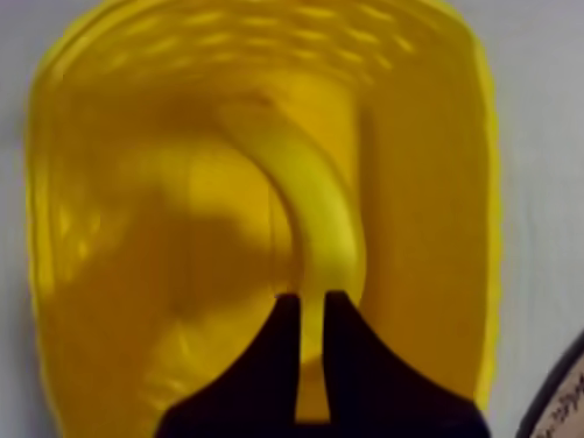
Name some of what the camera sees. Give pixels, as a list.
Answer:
- banana (316, 210)
- yellow basket (124, 233)

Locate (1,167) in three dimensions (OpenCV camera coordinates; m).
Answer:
(-0.205, -0.037, 0.269)

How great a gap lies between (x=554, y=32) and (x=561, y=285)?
0.19 metres

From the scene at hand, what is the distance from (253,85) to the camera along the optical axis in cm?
24.7

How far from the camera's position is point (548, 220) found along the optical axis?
277 millimetres

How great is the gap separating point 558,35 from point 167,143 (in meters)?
0.29

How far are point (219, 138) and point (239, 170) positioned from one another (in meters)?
0.02

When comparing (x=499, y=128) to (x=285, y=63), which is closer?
(x=285, y=63)

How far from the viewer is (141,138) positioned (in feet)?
0.81

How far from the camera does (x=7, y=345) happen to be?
27.0 cm

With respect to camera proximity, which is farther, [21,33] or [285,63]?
[21,33]

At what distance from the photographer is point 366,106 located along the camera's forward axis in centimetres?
23.8

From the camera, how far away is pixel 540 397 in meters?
0.27

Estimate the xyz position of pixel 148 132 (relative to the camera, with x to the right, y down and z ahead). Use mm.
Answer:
(-83, -50, 248)

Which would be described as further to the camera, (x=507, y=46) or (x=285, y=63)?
(x=507, y=46)

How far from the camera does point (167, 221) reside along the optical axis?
25.6 centimetres

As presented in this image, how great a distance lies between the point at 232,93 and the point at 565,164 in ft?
0.76

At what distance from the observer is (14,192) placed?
26.9cm
